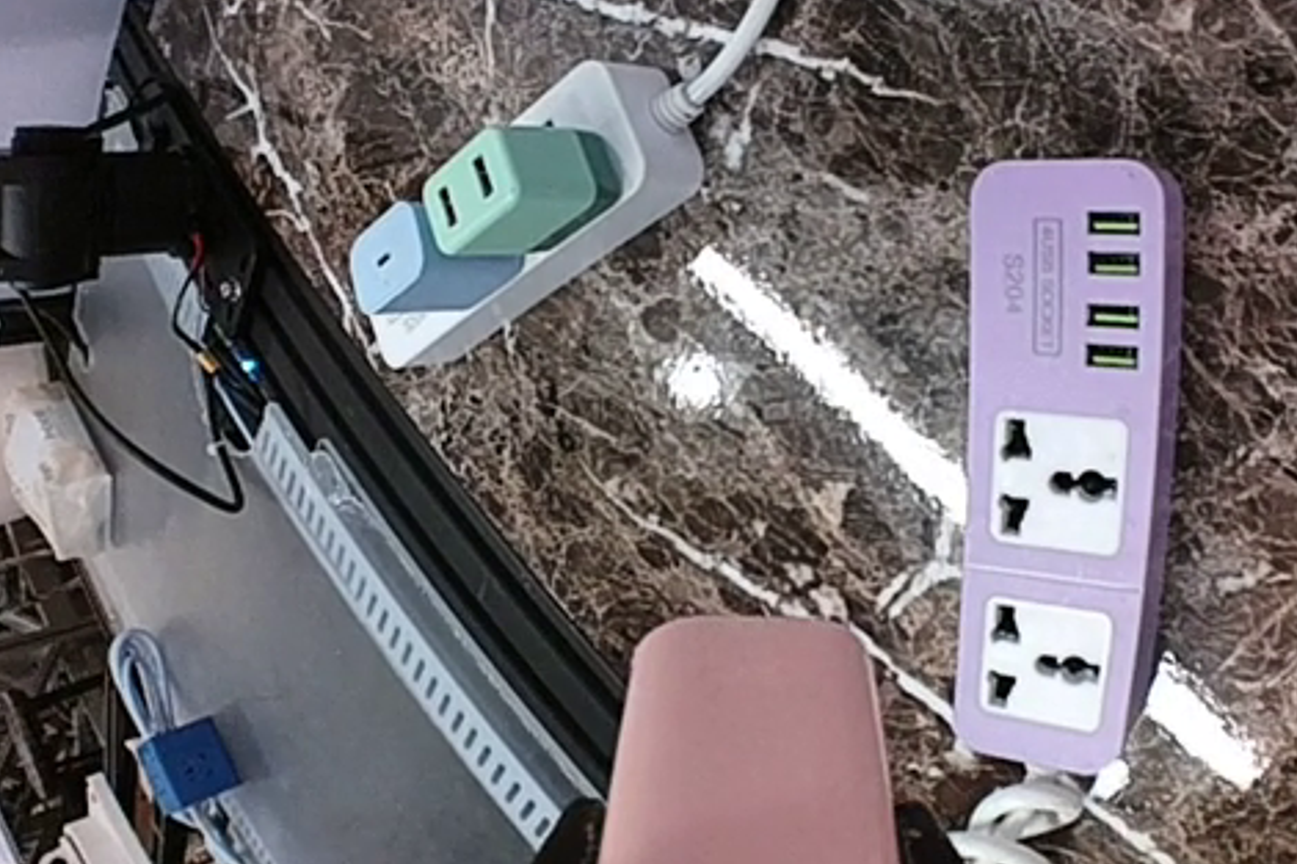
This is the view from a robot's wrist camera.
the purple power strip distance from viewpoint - 0.212m
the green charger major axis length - 0.059m
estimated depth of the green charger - 0.252m
